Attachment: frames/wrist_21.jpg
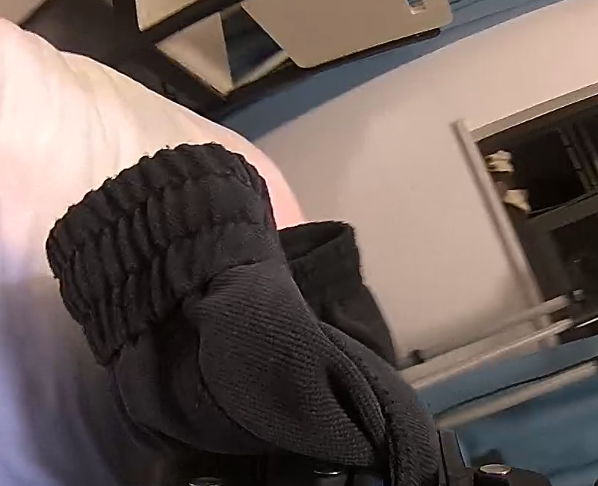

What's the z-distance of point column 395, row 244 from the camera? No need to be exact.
around 1.7 metres

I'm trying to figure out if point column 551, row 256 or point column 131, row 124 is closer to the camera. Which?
point column 131, row 124

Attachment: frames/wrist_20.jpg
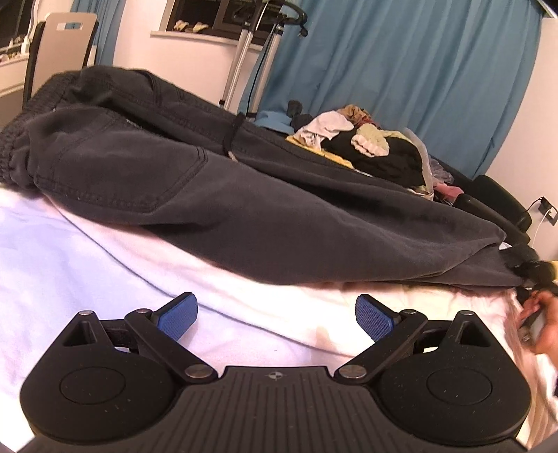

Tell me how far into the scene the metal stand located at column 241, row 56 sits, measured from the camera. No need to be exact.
around 0.9 metres

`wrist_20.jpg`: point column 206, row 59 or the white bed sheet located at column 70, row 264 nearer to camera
the white bed sheet located at column 70, row 264

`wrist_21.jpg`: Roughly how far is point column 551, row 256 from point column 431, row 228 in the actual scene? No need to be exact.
around 0.4 metres

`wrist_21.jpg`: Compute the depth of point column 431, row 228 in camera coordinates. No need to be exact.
around 1.6 metres

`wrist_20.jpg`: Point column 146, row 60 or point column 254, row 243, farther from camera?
point column 146, row 60

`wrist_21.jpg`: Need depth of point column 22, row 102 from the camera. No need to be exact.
around 0.3 metres

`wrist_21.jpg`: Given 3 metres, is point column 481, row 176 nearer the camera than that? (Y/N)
Y

